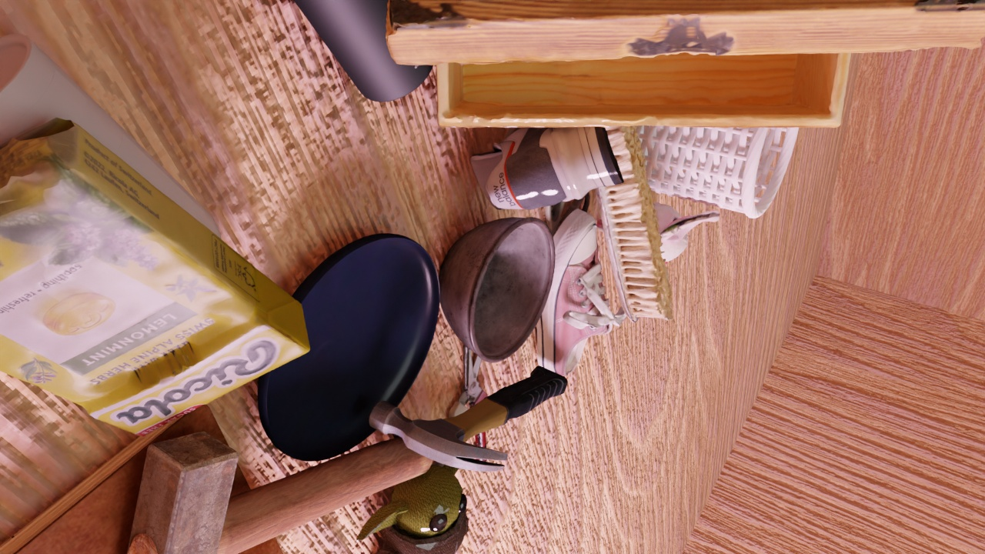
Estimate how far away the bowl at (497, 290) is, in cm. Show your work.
Opposite edges: (497, 219), (497, 361)
Physical size across the line of sight ≈ 13.9 cm
Size in pixels = 361 - 219 = 142 px
Focal length ≈ 710 px
Depth = focal length · physical size / size in pixels = 710 · 13.9 / 142 = 69.5 cm
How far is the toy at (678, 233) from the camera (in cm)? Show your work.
Opposite edges: (654, 213), (719, 213)
Physical size across the line of sight ≈ 9.2 cm
Size in pixels = 719 - 654 = 65 px
Depth = focal length · physical size / size in pixels = 710 · 9.2 / 65 = 100.5 cm
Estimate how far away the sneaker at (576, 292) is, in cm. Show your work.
Opposite edges: (591, 214), (562, 376)
Physical size across the line of sight ≈ 20.0 cm
Size in pixels = √((591 - 562)² + (376 - 214)²) = 165 px
Depth = focal length · physical size / size in pixels = 710 · 20.0 / 165 = 86.1 cm
